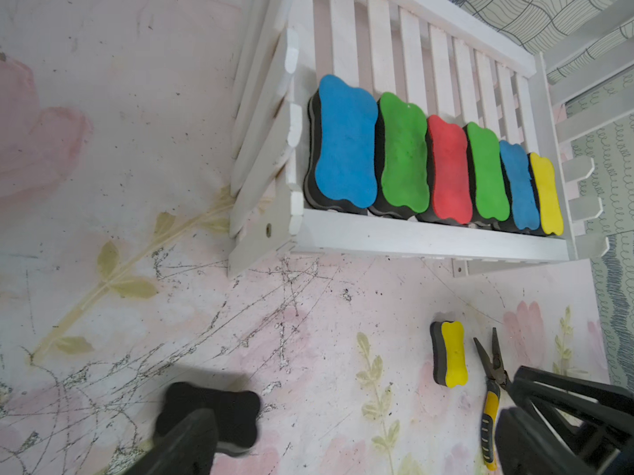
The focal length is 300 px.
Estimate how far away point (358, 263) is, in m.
0.335
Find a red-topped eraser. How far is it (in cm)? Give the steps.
Location: (451, 208)
Edges: (444, 222), (454, 124)
Span in pixels = sqrt((454 - 444)**2 + (222 - 124)**2) = 99 px
Real span ~ 7.1 cm
Distance = focal length * real span / span in pixels = 300 * 7.1 / 99 = 21.5 cm
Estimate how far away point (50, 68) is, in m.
0.226
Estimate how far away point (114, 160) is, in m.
0.237
